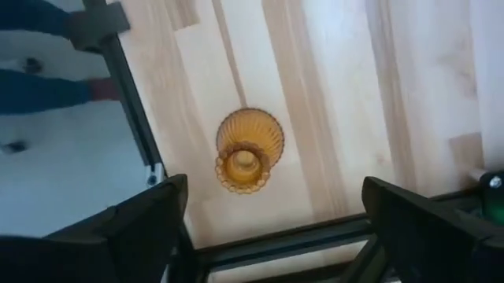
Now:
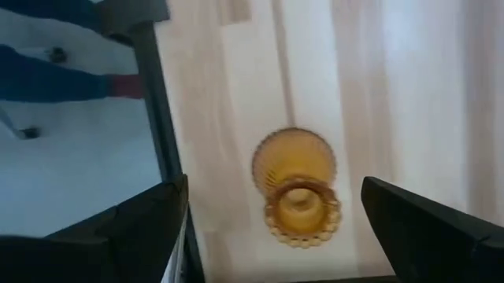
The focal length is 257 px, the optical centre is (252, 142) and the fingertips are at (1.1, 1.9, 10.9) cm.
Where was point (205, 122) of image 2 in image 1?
[173, 114]
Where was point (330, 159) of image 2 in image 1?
[277, 129]
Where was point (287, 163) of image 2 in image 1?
[242, 136]
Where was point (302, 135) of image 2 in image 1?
[252, 113]
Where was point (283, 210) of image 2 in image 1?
[231, 170]
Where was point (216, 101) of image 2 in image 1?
[180, 94]
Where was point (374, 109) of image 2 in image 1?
[308, 85]
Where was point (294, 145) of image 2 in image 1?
[246, 121]
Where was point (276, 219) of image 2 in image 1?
[226, 177]
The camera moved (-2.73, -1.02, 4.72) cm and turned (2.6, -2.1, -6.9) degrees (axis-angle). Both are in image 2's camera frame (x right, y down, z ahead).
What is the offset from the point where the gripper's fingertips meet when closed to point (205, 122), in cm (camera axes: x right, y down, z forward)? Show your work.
In image 1: (173, 114)
Lens distortion: small
Without the rotation = (173, 114) rotated by (-2.6, 2.1, 6.9) degrees = (187, 117)
Parallax in x = 187 − 205 = -18 px
Pixels from centre = 187 − 252 = -65 px
Depth = (focal length × move right − pixels from centre × move ahead) / parallax = (257 × (-2.73) − (-65) × 4.72) / (-18) = (-701.61 − (-306.8)) / (-18) = -394.81 / (-18) = 21.9 cm
Right of the camera = (x − centre x) × depth / focal length = (205 − 252) × 21.9 / 257 = -4.0 cm
Down from the camera = (y − centre y) × depth / focal length = (122 − 142) × 21.9 / 257 = -1.7 cm
From the fingertips = (right, down, depth) − fingertips = (-4.0, -1.7, 21.9) − (1.1, 1.9, 10.9) = (-5.1, -3.6, 11.0) cm
Between the fingers? no
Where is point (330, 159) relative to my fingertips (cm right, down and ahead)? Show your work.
In image 1: (277, 129)
Lens distortion: small
Without the rotation = (277, 129) rotated by (-2.6, 2.1, 6.9) degrees = (287, 144)
Parallax in x = 287 − 330 = -43 px
Pixels from centre = 287 − 252 = 35 px
Depth = (focal length × move right − pixels from centre × move ahead) / parallax = (257 × (-2.73) − 35 × 4.72) / (-43) = (-701.61 − 165.2) / (-43) = -866.81 / (-43) = 20.2 cm
Right of the camera = (x − centre x) × depth / focal length = (330 − 252) × 20.2 / 257 = 6.1 cm
Down from the camera = (y − centre y) × depth / focal length = (159 − 142) × 20.2 / 257 = 1.3 cm
From the fingertips = (right, down, depth) − fingertips = (6.1, 1.3, 20.2) − (1.1, 1.9, 10.9) = (5.0, -0.6, 9.3) cm
Between the fingers? no
